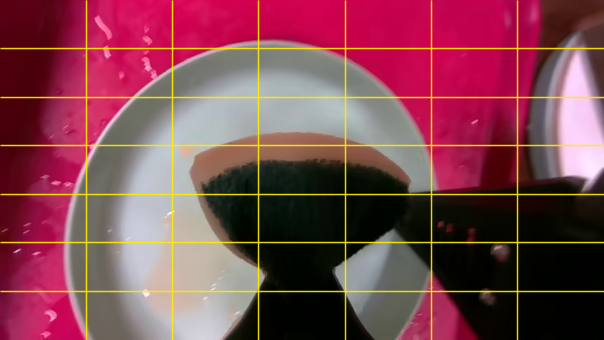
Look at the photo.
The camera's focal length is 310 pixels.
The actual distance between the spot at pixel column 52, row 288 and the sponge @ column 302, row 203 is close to 13.7cm.
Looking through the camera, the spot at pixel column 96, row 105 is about 13.7cm away.
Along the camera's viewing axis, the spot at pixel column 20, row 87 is 12.5cm out.
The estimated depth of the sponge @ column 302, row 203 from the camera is 6.3cm.
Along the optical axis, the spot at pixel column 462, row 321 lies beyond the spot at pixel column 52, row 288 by 8.8cm.
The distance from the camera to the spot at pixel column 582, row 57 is 25.3cm.
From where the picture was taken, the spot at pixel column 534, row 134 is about 23.8cm away.
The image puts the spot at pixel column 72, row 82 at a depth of 13.3cm.
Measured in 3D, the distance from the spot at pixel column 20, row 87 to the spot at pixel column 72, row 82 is 1.8cm.
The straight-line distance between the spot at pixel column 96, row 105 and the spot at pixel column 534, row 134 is 29.3cm.
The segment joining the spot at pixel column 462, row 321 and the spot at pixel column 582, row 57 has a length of 23.8cm.
